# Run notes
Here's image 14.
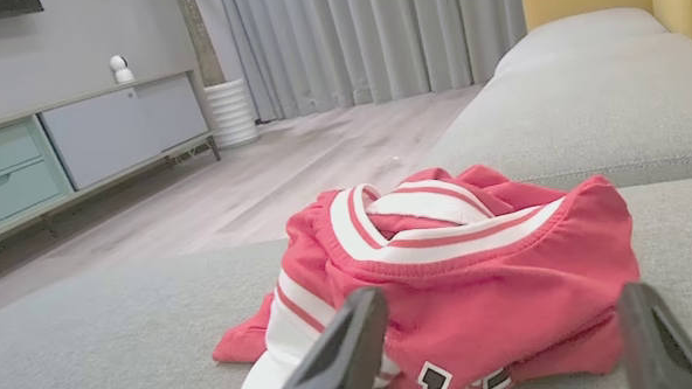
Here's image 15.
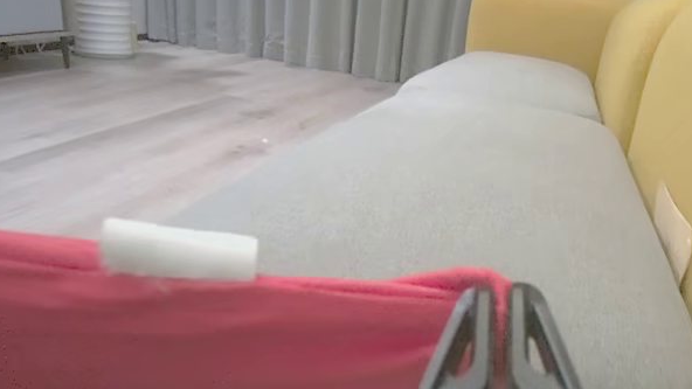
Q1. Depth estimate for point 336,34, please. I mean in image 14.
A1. 4.22 m

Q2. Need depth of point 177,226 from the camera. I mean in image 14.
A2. 2.36 m

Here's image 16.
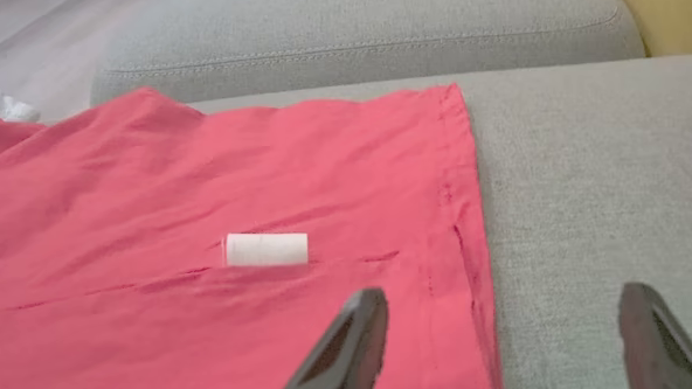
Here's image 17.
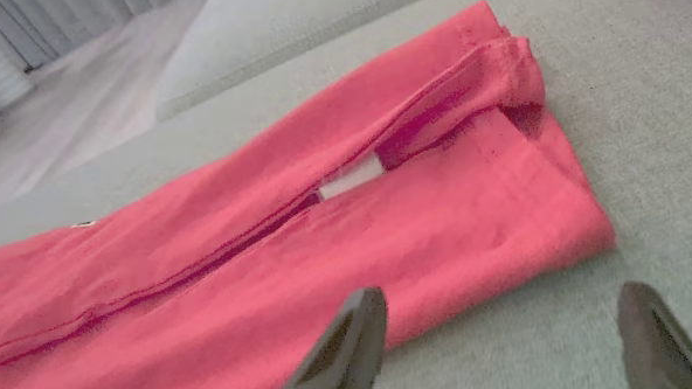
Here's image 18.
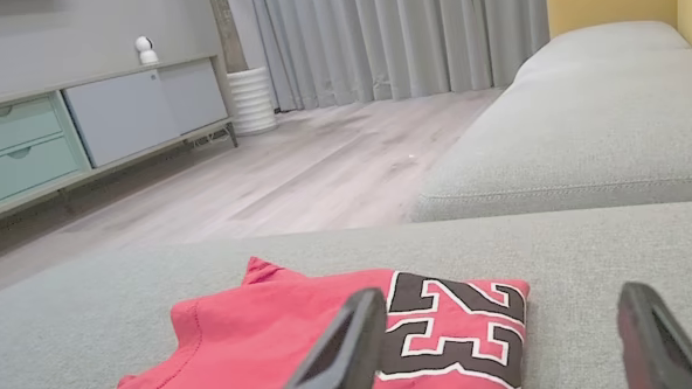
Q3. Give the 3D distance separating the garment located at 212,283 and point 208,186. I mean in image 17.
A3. 0.05 m

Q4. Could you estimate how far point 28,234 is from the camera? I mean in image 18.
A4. 2.53 m

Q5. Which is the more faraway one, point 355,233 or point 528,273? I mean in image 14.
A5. point 355,233

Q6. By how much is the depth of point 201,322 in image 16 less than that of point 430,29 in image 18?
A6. 3.80 m

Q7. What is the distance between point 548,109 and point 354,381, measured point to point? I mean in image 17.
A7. 0.16 m

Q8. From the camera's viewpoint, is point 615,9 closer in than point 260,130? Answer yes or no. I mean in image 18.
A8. yes

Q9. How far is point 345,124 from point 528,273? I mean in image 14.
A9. 3.44 m

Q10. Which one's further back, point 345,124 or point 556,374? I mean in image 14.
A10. point 345,124

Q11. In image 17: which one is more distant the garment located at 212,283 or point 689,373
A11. the garment located at 212,283

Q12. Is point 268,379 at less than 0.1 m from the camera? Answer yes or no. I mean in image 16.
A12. no

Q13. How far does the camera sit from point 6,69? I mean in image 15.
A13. 2.92 m

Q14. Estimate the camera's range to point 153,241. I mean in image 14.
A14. 2.25 m

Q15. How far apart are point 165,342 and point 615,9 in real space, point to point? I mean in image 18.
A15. 2.81 m

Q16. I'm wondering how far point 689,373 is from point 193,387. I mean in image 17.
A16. 0.17 m

